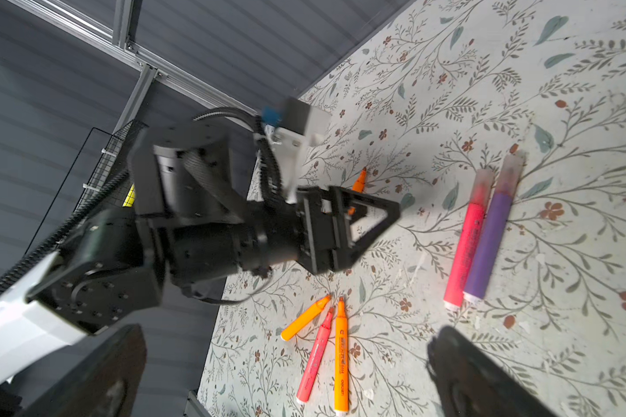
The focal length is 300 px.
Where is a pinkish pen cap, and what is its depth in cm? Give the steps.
Position in the image: (481, 188)
Opposite edges: (477, 204), (487, 168)
Size in pixels = √((487 - 477)² + (204 - 168)²) = 37 px
True size ≈ 3.7 cm
Depth = focal length × true size / size in pixels = 300 × 3.7 / 37 = 30.0 cm
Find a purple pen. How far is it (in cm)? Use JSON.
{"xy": [513, 162], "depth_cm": 28.0}
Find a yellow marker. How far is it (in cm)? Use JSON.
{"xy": [314, 310], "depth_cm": 43.7}
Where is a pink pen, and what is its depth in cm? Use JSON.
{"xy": [317, 353], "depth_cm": 40.2}
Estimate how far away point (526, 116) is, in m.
0.293
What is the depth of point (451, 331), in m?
0.085
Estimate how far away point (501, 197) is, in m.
0.276
